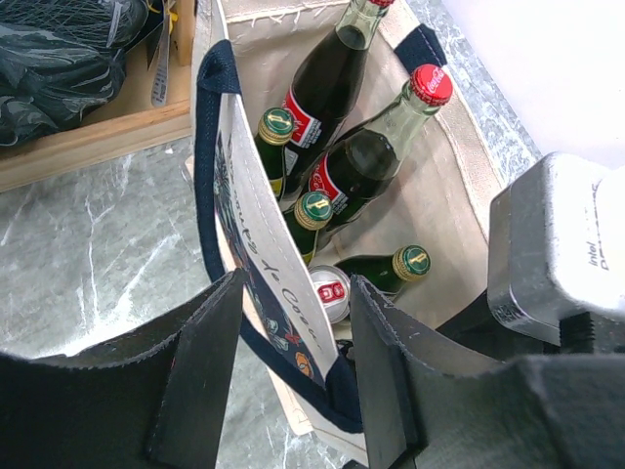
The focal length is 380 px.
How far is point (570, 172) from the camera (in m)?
0.089
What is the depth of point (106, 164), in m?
0.437
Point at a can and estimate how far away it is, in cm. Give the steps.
Location: (330, 282)
Endpoints: (324, 266), (346, 316)
Apparent size = √((346 - 324)² + (316 - 266)²) = 55 px
Actual size ≈ 4.7 cm
Distance from the camera = focal length × actual size / apparent size = 380 × 4.7 / 55 = 32.5 cm
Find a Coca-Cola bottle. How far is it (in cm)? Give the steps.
Location: (324, 90)
Endpoints: (293, 81), (353, 107)
Apparent size = √((353 - 293)² + (107 - 81)²) = 65 px
Actual size ≈ 5.7 cm
Distance from the camera = focal length × actual size / apparent size = 380 × 5.7 / 65 = 33.3 cm
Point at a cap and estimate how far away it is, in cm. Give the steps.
Location: (431, 83)
Endpoints: (416, 69), (447, 101)
Apparent size = √((447 - 416)² + (101 - 69)²) = 45 px
Actual size ≈ 2.7 cm
Distance from the camera = focal length × actual size / apparent size = 380 × 2.7 / 45 = 22.8 cm
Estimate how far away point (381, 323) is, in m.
0.094
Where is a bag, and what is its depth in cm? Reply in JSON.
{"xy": [452, 181], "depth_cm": 30.7}
